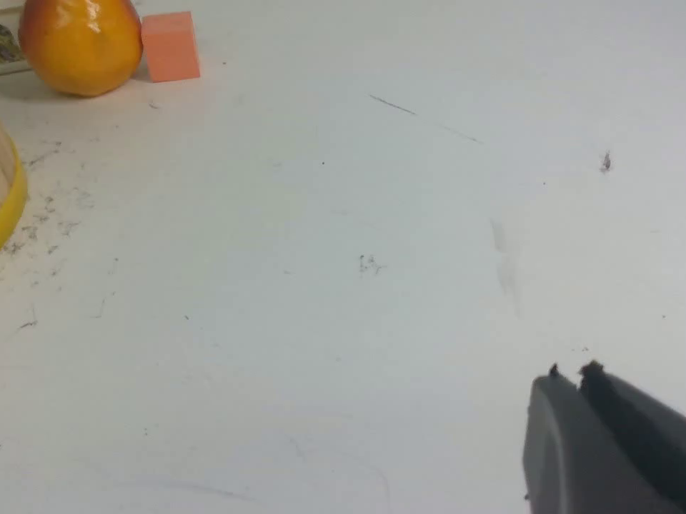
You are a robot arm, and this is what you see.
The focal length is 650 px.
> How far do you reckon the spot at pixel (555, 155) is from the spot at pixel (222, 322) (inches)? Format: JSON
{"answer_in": 8.5}
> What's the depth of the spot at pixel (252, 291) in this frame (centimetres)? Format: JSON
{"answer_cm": 31.2}
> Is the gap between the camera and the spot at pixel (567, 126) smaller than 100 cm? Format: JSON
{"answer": true}
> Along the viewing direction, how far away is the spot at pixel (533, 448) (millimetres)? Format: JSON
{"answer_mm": 96}
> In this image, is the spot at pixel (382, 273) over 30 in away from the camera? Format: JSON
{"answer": false}
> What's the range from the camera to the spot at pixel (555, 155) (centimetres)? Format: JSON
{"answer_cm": 38.1}
